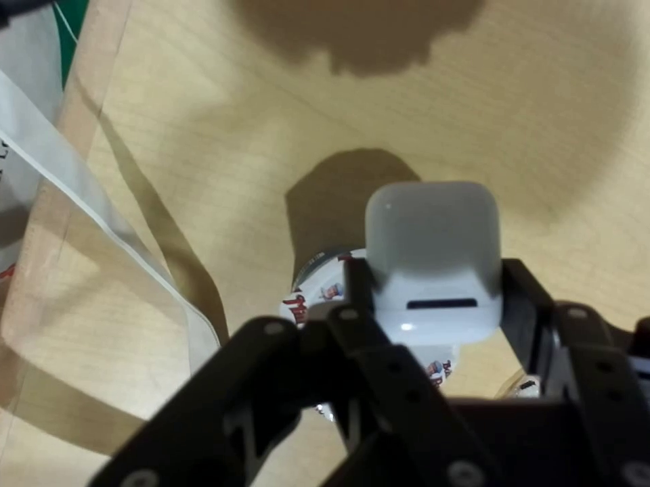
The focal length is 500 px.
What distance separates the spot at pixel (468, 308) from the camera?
around 6.0 inches
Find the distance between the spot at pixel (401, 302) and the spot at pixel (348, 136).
around 7.8 inches
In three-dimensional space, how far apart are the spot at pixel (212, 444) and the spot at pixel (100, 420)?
around 11.6 inches
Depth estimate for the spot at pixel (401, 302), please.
around 6.0 inches
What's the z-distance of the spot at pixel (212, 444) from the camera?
around 3.4 inches
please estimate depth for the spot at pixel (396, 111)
around 13.1 inches
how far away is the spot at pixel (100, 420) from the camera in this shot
around 13.3 inches
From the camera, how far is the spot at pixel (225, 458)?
around 3.3 inches
